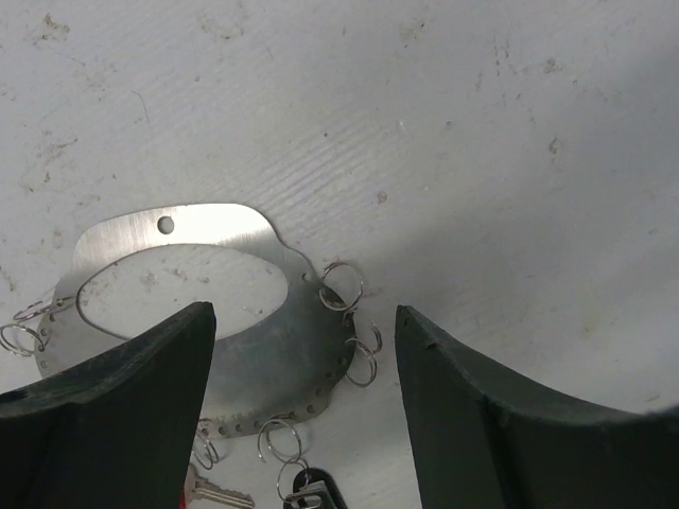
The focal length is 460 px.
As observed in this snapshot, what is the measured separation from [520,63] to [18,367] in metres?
0.30

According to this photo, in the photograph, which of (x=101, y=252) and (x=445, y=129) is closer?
(x=445, y=129)

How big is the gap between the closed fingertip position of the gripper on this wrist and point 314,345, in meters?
0.08

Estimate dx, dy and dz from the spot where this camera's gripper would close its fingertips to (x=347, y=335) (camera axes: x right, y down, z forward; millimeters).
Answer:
(15, 20, 70)

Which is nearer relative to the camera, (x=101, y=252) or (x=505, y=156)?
(x=505, y=156)

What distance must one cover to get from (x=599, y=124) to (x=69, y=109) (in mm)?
252

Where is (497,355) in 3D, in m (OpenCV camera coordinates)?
(0.072, 0.047, 0.214)

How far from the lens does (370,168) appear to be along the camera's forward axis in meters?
0.21

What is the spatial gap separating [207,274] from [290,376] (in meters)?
0.07

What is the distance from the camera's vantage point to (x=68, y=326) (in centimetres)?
23.6

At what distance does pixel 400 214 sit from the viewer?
0.21 m

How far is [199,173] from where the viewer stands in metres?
0.22

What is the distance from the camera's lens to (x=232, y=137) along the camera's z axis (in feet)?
0.72

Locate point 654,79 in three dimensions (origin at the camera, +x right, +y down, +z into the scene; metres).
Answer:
(0.132, -0.074, 0.198)

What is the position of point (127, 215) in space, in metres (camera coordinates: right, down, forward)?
(-0.107, -0.020, 0.227)

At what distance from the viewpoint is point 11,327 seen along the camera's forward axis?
0.24 metres

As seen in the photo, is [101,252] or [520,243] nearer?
[520,243]

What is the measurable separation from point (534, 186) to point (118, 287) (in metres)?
0.21

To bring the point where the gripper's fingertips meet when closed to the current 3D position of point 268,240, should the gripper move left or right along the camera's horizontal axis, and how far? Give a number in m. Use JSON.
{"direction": "left", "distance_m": 0.022}

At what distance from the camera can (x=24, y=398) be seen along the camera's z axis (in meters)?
0.07

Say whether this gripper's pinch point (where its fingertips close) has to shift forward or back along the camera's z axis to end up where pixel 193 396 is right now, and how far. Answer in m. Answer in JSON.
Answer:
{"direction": "back", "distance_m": 0.024}

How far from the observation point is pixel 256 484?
23.3 cm

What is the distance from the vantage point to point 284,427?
0.23 metres

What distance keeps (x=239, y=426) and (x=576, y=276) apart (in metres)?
0.18

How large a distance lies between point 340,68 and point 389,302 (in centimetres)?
11.1
